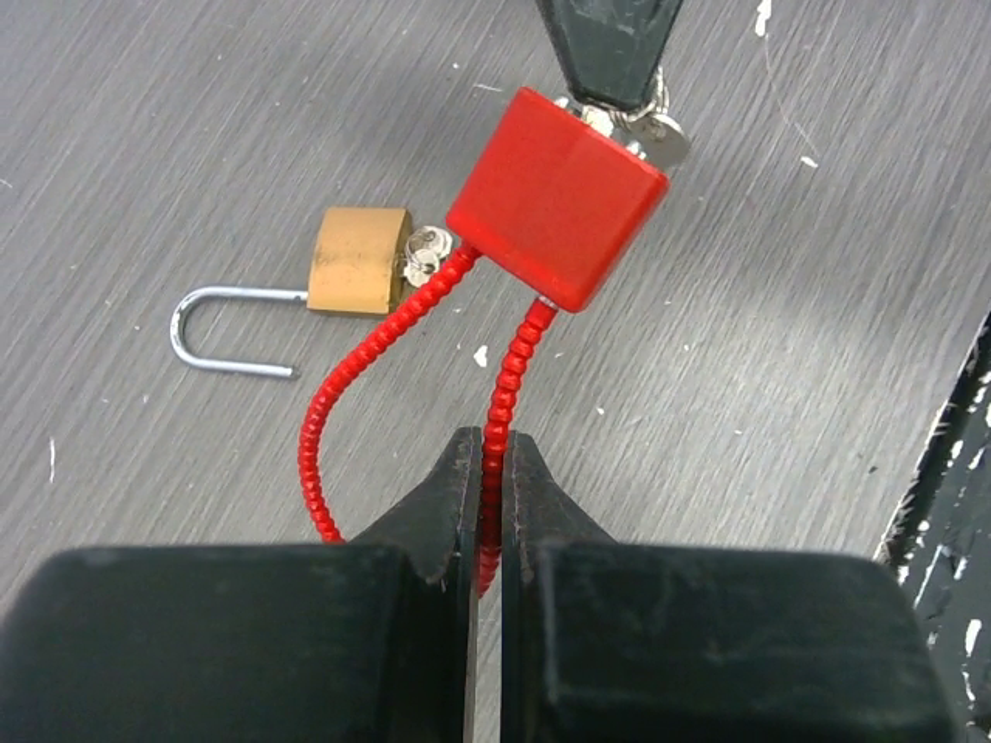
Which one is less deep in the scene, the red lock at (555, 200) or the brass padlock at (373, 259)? The red lock.
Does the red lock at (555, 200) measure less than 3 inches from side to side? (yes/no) Yes.
